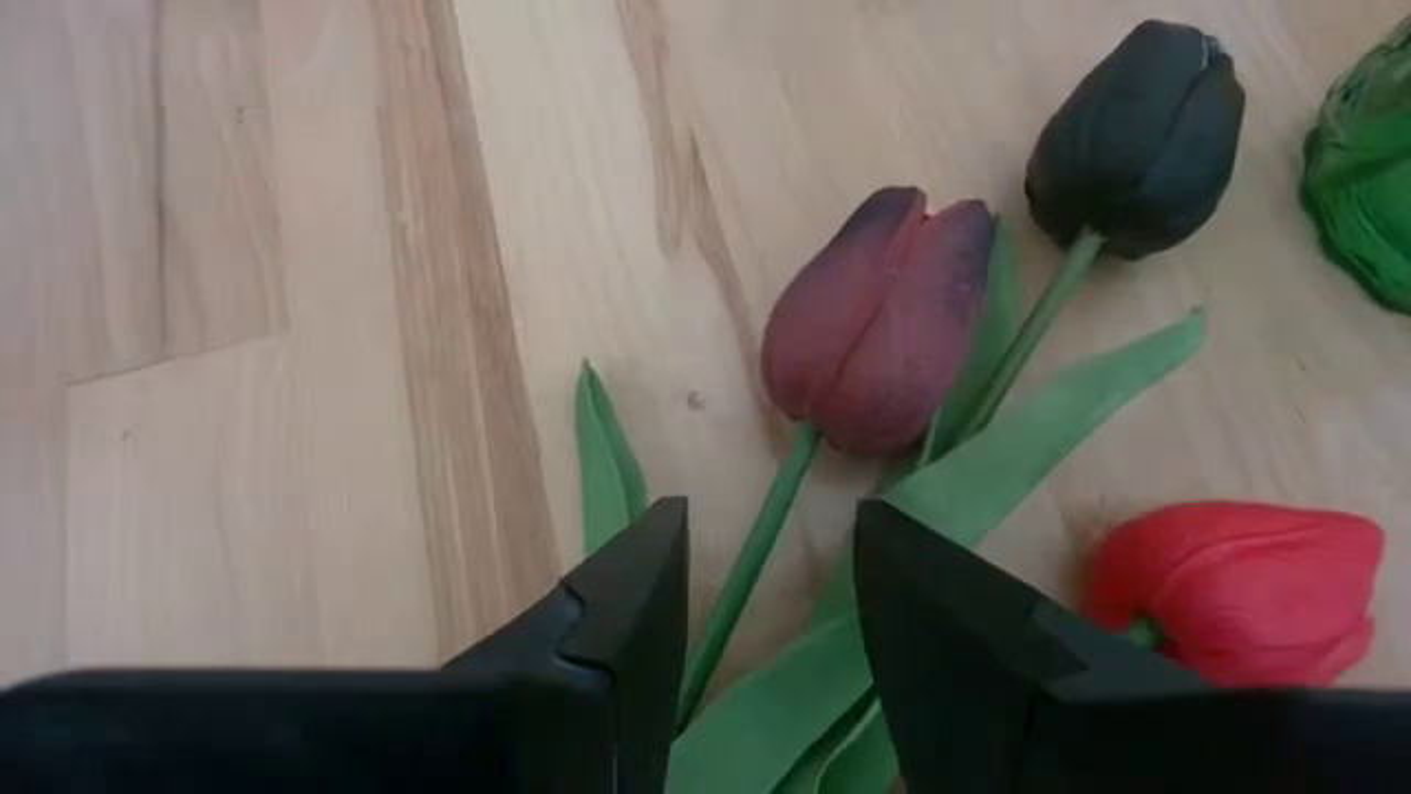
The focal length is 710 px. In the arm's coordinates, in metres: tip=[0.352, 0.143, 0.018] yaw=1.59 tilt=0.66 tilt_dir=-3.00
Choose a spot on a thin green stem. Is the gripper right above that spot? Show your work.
Thin green stem: pixel (1085, 250)
Going straight down, the gripper lands at: (778, 532)
Error right in the image ~ 0.057 m
Error up in the image ~ 0.050 m
Image right, in the arm's axes = (cos(yaw), sin(yaw)) = (cos(1.59), sin(1.59)) = (-0.019, 1.000)
Image up, in the arm's axes = (-sin(yaw), cos(yaw)) = (-1.000, -0.019)
Move = error right * image right + error up * image up = 0.057 * (-0.019, 1.000) + 0.050 * (-1.000, -0.019) = (-0.051, 0.056) m
New position = tip + move = (0.352, 0.143) + (-0.051, 0.056) = (0.301, 0.199) m
Distance to move = sqrt((-0.051)**2 + 0.056**2) = 0.076 m
Lined up (within 0.02 m)? 0.076 >= 0.02, so no
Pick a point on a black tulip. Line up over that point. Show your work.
Black tulip: pixel (1138, 142)
Going straight down, the gripper lands at: (778, 532)
Error right in the image ~ 0.062 m
Error up in the image ~ 0.064 m
Image right, in the arm's axes = (cos(yaw), sin(yaw)) = (cos(1.59), sin(1.59)) = (-0.019, 1.000)
Image up, in the arm's axes = (-sin(yaw), cos(yaw)) = (-1.000, -0.019)
Move = error right * image right + error up * image up = 0.062 * (-0.019, 1.000) + 0.064 * (-1.000, -0.019) = (-0.065, 0.061) m
New position = tip + move = (0.352, 0.143) + (-0.065, 0.061) = (0.287, 0.204) m
Distance to move = sqrt((-0.065)**2 + 0.061**2) = 0.089 m
Lined up before moving (within 0.02 m)? 0.089 >= 0.02, so no
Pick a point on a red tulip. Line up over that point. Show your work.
Red tulip: pixel (1246, 574)
Going straight down, the gripper lands at: (778, 532)
Error right in the image ~ 0.066 m
Error up in the image ~ -0.008 m
Image right, in the arm's axes = (cos(yaw), sin(yaw)) = (cos(1.59), sin(1.59)) = (-0.019, 1.000)
Image up, in the arm's axes = (-sin(yaw), cos(yaw)) = (-1.000, -0.019)
Move = error right * image right + error up * image up = 0.066 * (-0.019, 1.000) + (-0.008) * (-1.000, -0.019) = (0.007, 0.066) m
New position = tip + move = (0.352, 0.143) + (0.007, 0.066) = (0.359, 0.209) m
Distance to move = sqrt(0.007**2 + 0.066**2) = 0.066 m
Lined up before moving (within 0.02 m)? 0.066 >= 0.02, so no
